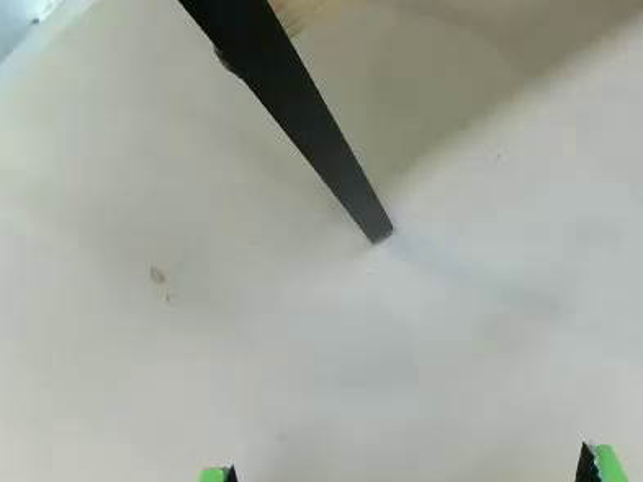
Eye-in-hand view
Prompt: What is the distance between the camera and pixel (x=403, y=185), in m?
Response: The camera is 0.246 m from pixel (x=403, y=185).

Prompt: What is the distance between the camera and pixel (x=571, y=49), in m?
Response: The camera is 0.241 m from pixel (x=571, y=49).

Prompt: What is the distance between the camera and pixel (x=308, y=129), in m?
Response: The camera is 0.134 m from pixel (x=308, y=129).

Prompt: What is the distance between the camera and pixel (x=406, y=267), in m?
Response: The camera is 0.239 m from pixel (x=406, y=267).

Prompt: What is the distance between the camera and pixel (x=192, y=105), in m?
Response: The camera is 0.277 m from pixel (x=192, y=105).

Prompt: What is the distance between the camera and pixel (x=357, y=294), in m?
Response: The camera is 0.241 m from pixel (x=357, y=294).

